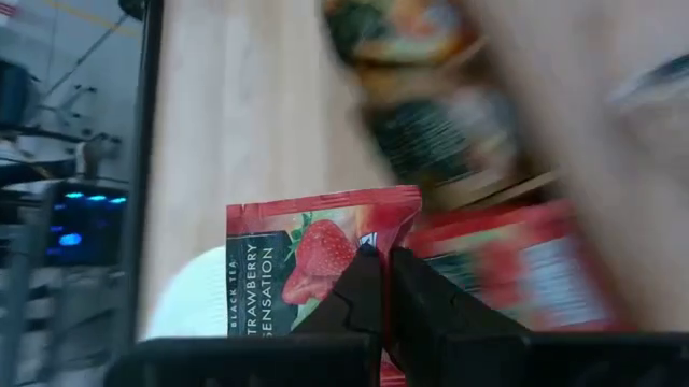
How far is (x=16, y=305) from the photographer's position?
1.862m

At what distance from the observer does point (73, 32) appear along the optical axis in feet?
12.681

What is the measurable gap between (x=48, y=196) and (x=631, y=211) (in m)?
2.642

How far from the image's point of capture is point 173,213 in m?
0.418

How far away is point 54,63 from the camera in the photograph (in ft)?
13.185

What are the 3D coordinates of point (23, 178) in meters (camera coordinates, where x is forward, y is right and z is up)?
(2.387, -2.245, 0.126)

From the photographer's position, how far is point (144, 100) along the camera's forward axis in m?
0.484

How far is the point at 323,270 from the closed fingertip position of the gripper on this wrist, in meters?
0.020

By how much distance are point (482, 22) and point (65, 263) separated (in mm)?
2551

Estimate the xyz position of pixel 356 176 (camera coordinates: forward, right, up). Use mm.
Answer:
(266, 7, 15)

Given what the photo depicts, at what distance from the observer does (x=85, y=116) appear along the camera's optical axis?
3321 millimetres

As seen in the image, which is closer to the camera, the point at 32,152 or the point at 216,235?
the point at 216,235

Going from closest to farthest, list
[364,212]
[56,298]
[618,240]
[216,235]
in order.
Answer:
[364,212]
[618,240]
[216,235]
[56,298]

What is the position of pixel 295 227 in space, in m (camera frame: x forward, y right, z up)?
(0.125, -0.019, -0.011)

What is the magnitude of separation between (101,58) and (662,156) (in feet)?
13.783

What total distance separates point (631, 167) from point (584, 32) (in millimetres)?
79

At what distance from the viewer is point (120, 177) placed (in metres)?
2.674

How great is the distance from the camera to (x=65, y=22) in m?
4.056

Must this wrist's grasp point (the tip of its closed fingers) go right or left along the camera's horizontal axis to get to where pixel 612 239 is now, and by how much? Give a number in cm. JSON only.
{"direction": "right", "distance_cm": 11.9}

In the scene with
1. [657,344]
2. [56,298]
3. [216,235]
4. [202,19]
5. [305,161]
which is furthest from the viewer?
[56,298]

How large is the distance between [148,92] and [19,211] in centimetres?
243.2

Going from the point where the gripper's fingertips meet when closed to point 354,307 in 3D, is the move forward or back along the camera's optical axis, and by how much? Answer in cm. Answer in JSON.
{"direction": "back", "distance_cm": 4.2}

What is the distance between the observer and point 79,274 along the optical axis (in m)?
2.193

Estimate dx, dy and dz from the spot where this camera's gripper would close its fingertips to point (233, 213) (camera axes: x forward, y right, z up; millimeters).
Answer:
(26, -55, 13)

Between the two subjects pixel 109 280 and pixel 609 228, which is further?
pixel 109 280

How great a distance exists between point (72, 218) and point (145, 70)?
2100 millimetres

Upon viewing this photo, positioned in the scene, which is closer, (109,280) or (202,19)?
(202,19)
